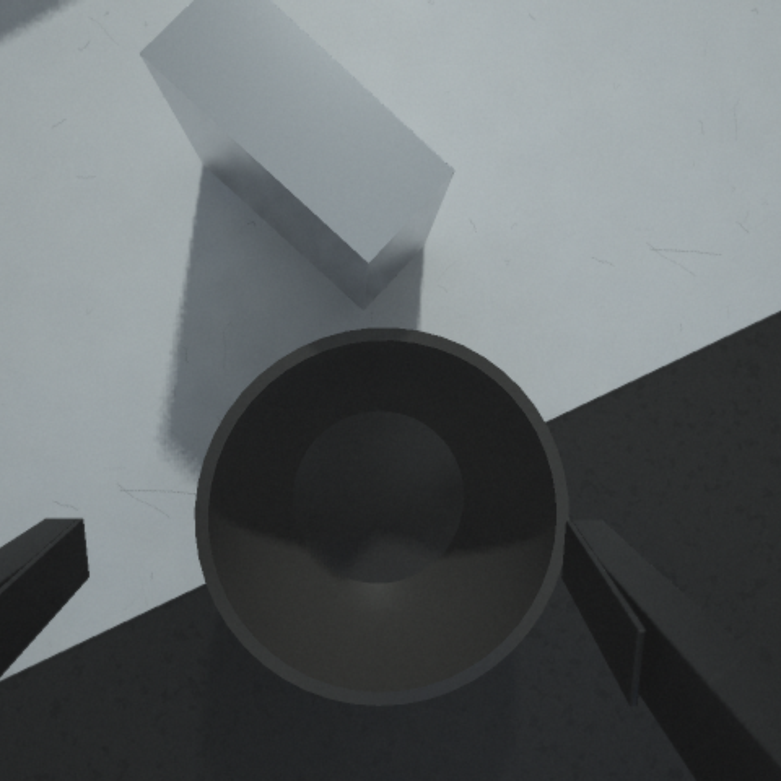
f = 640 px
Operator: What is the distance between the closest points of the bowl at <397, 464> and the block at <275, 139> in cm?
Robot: 1.0 centimeters.
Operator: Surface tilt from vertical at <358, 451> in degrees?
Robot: 90 deg.
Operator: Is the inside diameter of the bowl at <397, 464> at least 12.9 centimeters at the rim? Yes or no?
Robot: No.
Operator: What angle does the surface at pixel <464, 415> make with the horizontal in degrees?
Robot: 54 deg.
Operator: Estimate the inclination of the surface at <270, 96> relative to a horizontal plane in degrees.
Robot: 0 deg.
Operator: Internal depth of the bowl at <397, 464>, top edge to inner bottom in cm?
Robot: 3.3 centimeters.
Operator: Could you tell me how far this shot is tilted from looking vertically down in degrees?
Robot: 5 deg.
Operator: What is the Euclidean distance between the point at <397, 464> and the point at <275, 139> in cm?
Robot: 8.7 centimeters.
